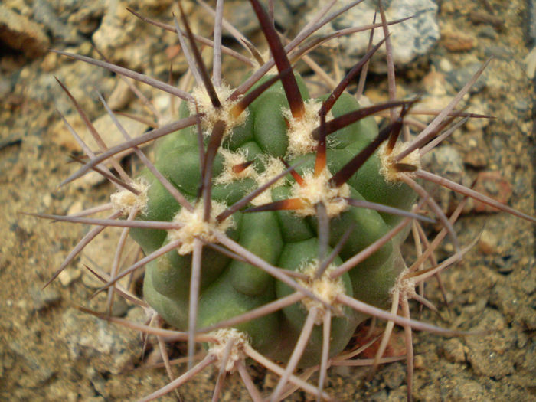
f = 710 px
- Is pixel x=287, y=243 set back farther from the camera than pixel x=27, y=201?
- no
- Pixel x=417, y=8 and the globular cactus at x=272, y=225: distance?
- around 10.5 cm
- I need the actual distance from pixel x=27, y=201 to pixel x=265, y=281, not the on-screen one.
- around 9.5 cm
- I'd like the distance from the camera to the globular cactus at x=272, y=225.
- around 14.6 cm
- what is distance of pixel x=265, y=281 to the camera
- around 14.6 cm
